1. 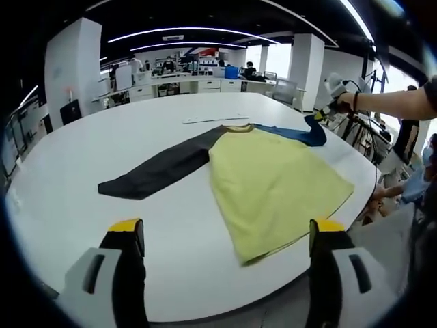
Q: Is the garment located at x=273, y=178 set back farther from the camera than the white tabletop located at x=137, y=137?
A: No
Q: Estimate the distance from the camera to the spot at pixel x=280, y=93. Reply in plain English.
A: That's 261.2 cm.
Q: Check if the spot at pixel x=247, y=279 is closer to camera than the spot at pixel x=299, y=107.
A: Yes
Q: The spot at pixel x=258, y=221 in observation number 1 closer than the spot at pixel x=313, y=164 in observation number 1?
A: Yes
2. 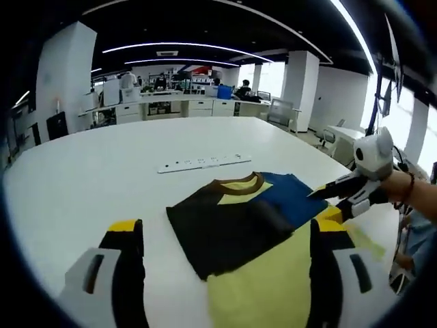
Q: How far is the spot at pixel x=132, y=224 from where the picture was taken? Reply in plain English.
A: Looks like 8.2 cm.
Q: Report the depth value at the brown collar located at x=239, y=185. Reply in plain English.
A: About 33.7 cm.
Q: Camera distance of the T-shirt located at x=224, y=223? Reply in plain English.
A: Depth: 23.9 cm.
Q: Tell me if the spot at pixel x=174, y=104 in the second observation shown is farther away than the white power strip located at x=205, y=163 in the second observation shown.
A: Yes
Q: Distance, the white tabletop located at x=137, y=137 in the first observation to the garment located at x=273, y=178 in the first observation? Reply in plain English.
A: Close to 47.5 cm.
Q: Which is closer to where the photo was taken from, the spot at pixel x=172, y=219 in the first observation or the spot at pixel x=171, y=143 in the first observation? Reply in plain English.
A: That's the spot at pixel x=172, y=219 in the first observation.
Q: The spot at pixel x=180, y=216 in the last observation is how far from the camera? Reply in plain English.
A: Approximately 24.1 cm.
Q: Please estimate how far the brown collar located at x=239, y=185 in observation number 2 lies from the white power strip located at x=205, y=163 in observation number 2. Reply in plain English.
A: I get 13.4 cm.
